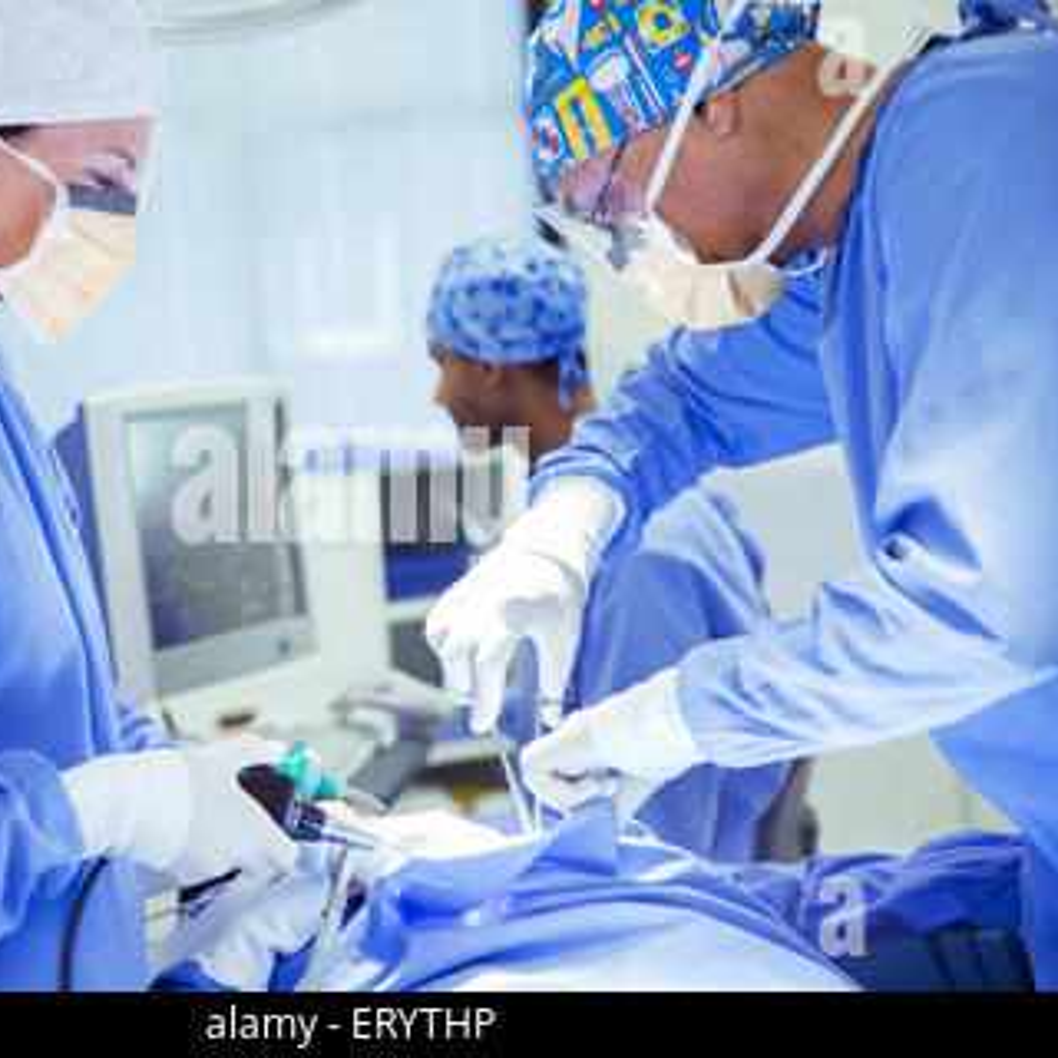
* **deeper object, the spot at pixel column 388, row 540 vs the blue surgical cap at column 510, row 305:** The spot at pixel column 388, row 540.
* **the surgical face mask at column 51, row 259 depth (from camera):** 1.14 m.
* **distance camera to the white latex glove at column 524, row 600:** 1.28 m.
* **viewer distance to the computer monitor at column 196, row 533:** 1.92 m.
